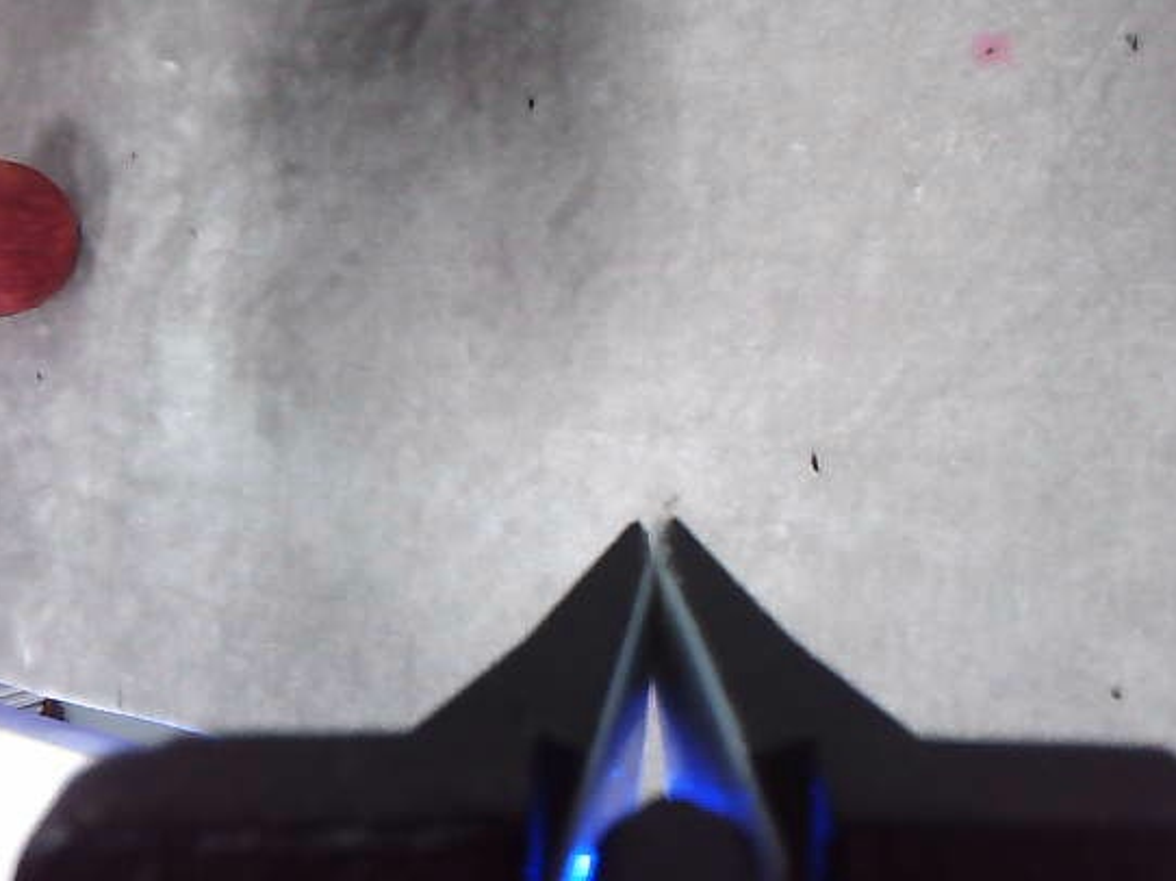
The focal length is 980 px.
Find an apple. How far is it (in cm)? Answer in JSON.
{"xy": [7, 237], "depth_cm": 42.4}
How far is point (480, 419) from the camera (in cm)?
36.5
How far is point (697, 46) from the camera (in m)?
0.33
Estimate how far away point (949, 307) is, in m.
0.29
